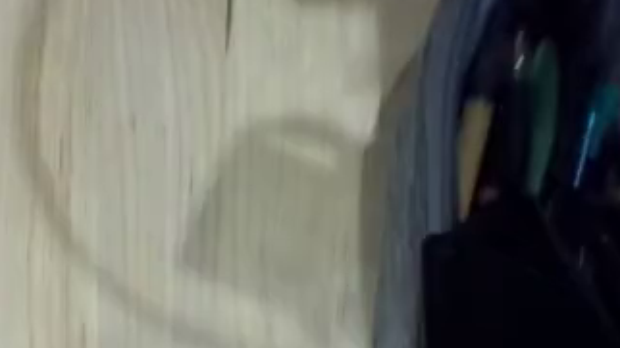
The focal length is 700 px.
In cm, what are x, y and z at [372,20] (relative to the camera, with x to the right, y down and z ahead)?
(2.4, -5.8, 26.2)

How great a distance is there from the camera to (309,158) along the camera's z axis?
0.898ft

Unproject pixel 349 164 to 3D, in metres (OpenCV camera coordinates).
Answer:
(0.016, -0.004, 0.273)

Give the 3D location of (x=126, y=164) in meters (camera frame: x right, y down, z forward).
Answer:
(-0.069, -0.004, 0.280)

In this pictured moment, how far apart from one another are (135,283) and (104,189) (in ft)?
0.128

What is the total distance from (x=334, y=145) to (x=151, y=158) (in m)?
0.070

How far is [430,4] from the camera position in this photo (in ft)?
0.849

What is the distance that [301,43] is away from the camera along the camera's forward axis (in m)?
0.266

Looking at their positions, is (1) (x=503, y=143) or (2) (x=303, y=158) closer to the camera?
(1) (x=503, y=143)

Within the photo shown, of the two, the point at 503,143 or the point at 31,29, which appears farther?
the point at 31,29

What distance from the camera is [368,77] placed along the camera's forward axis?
26.6 centimetres

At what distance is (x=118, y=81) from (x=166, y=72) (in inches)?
0.72

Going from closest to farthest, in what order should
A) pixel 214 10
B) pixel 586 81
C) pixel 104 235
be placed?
pixel 586 81
pixel 214 10
pixel 104 235

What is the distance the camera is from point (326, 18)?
0.864ft

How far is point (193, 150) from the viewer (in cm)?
27.7

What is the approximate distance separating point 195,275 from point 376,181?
8.1 centimetres

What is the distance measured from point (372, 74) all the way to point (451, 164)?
0.249ft

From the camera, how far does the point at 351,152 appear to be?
272mm

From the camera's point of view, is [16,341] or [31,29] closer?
[31,29]

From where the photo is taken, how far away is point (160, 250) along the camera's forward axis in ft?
0.938

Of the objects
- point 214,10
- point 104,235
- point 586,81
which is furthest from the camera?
point 104,235

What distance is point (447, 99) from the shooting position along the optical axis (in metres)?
0.197
